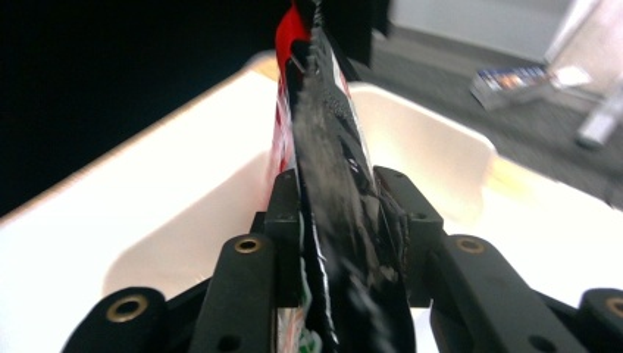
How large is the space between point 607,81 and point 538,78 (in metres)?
0.318

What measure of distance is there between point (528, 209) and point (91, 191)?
44.6 centimetres

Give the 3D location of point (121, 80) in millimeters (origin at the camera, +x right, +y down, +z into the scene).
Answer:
(-344, -174, 575)

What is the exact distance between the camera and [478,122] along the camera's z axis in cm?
123.5

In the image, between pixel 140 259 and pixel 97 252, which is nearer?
pixel 140 259

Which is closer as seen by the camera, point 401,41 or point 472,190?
point 472,190

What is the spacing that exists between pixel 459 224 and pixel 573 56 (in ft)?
5.466

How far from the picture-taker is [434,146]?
9.40 inches

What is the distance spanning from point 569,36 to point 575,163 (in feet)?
2.244

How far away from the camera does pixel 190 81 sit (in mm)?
687

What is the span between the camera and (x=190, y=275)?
24.0cm

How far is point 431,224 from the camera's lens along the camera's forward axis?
0.245 ft

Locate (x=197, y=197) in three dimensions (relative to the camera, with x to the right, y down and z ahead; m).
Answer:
(-0.073, 0.014, 0.206)

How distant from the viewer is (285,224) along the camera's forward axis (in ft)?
0.246

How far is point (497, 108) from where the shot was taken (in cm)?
127.5

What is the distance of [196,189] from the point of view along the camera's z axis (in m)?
0.339

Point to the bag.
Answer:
(331, 183)

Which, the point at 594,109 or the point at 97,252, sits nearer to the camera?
the point at 97,252
